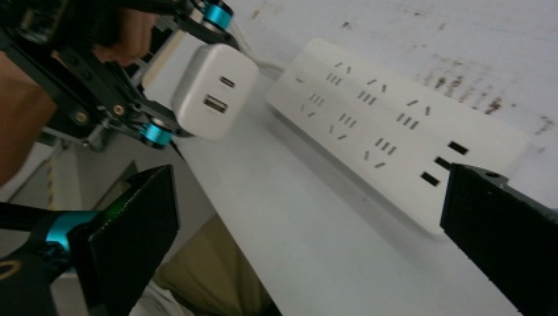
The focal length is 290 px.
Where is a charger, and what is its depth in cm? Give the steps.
Location: (213, 92)
Endpoints: (191, 133), (233, 48)
Span in pixels = √((233 - 191)² + (133 - 48)²) = 95 px
Physical span ≈ 4.6 cm
Depth = focal length × physical span / span in pixels = 290 × 4.6 / 95 = 14.0 cm
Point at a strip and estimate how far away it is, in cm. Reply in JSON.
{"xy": [396, 132], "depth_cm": 22.0}
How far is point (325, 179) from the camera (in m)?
0.27
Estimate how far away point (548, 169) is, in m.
0.19
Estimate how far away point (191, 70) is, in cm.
15.1
